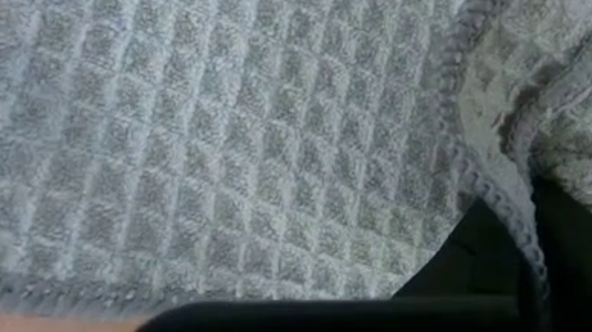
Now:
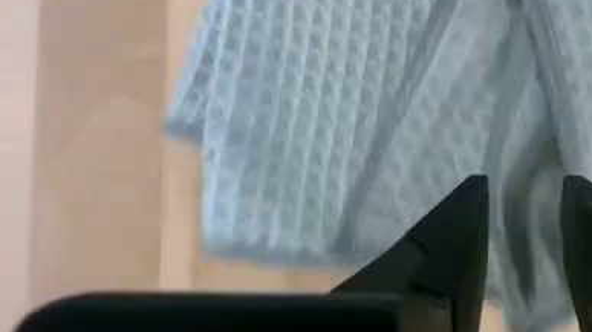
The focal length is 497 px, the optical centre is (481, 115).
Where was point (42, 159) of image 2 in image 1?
out of view
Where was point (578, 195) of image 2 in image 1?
on the gripper
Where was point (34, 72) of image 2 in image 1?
out of view
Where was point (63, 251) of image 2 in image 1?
out of view
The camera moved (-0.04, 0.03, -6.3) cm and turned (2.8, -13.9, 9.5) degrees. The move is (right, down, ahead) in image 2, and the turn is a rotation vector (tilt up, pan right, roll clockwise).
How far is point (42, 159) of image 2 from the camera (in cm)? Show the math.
Match in image 1: out of view, so can't triangulate
Depth by eye ≈ 17.9 cm
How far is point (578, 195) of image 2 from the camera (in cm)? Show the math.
Match in image 1: it moves with the camera, so can't triangulate
Depth by eye ≈ 9.2 cm
